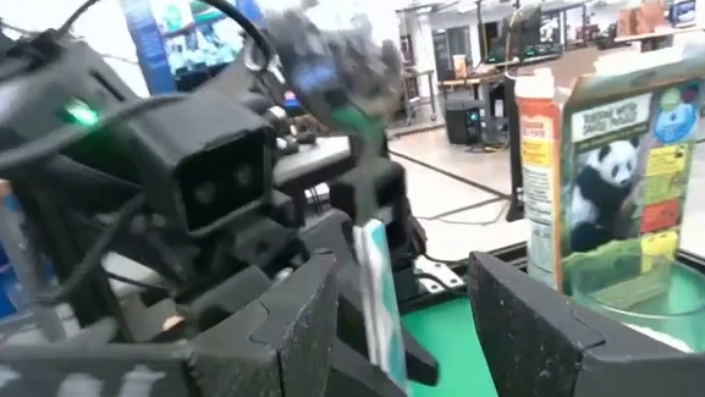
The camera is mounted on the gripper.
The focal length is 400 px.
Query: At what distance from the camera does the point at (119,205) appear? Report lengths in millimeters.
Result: 205 millimeters
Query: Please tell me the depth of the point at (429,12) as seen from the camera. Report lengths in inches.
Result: 196 inches
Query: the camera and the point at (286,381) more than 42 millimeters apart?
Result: yes
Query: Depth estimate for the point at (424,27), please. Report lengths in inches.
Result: 197 inches
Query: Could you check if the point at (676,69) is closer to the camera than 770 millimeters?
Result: yes
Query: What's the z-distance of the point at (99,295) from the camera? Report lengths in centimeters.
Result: 46 centimeters
